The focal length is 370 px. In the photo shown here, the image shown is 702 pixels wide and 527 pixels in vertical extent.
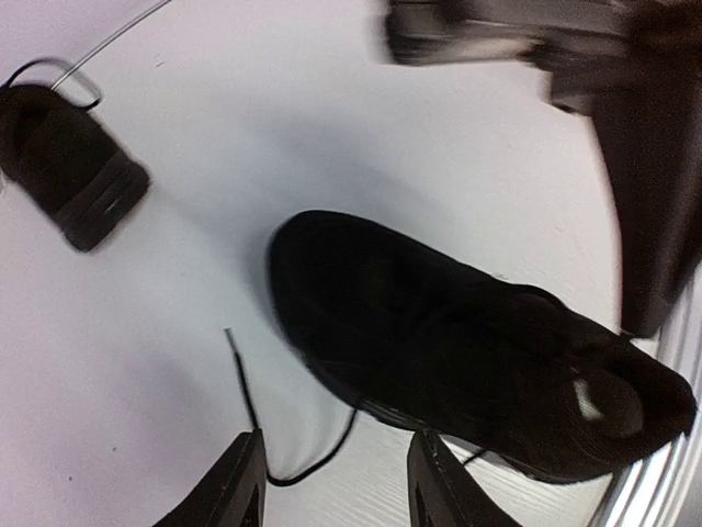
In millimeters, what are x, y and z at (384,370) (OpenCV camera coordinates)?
(22, 59, 187)

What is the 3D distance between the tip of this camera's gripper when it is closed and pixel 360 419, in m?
0.145

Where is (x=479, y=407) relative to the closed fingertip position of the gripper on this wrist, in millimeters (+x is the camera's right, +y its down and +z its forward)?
(68, 23, 73)

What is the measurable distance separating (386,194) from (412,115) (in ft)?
0.307

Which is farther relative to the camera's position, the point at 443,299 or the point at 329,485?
the point at 329,485

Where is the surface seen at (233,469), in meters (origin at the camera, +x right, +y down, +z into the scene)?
(-0.024, 0.047, 0.071)

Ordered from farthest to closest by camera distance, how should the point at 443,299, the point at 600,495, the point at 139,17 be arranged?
the point at 139,17 → the point at 600,495 → the point at 443,299

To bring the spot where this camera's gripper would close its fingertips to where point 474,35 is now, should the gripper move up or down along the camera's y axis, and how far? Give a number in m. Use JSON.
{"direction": "up", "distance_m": 0.091}

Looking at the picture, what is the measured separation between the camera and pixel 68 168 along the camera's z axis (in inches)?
7.93

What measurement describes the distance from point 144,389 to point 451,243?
9.87 inches

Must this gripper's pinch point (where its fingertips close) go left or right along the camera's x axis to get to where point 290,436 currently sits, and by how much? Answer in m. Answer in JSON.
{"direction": "left", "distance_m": 0.034}

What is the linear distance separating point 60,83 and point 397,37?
19.65 inches

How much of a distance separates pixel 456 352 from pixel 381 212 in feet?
0.462

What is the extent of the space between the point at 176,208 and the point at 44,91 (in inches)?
6.14

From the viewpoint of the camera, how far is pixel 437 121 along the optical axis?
32.4cm

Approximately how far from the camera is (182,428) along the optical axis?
0.718 feet

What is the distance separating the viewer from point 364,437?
223 mm

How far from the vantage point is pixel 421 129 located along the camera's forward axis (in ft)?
1.048

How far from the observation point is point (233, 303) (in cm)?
25.3

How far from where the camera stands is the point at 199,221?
0.276 metres

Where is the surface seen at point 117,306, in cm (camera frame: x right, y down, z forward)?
(-17.0, 3.8, 24.8)

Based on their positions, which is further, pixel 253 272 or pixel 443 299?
pixel 253 272

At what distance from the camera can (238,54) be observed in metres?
0.353

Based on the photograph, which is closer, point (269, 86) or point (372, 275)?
point (372, 275)

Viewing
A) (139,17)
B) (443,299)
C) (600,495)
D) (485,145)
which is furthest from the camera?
(139,17)

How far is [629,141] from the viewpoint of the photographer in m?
0.081

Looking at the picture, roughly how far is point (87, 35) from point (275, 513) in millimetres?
583
